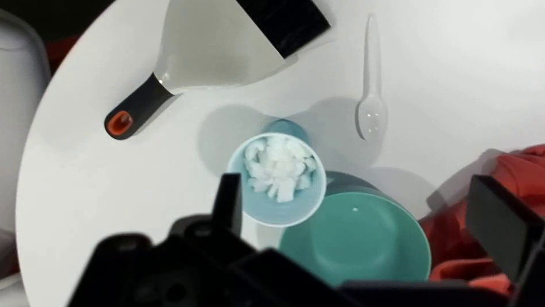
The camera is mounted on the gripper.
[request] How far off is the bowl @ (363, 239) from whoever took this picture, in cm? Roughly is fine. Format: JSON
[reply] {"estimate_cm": 54}
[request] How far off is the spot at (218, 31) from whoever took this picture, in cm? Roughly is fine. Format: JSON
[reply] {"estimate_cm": 45}
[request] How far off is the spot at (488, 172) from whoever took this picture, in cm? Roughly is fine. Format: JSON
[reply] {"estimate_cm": 50}
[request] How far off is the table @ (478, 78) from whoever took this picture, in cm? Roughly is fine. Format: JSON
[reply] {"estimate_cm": 47}
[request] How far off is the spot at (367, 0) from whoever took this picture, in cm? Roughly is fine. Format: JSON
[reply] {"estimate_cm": 46}
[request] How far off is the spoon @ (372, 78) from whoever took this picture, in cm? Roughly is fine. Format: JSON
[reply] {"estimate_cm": 48}
